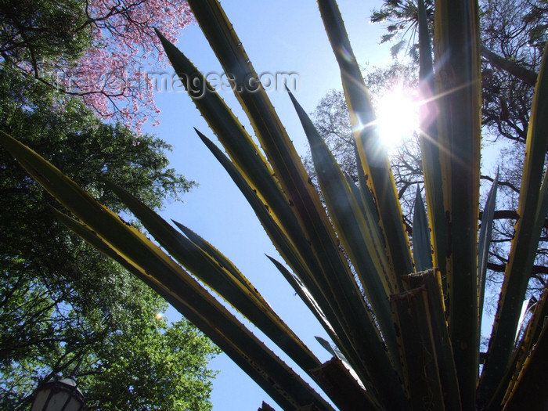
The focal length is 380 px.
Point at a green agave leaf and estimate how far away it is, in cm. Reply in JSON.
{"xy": [289, 178], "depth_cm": 106.8}
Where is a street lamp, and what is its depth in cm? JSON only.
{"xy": [58, 396], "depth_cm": 271.8}
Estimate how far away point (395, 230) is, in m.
1.088
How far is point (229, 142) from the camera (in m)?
1.125
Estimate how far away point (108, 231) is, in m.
1.061
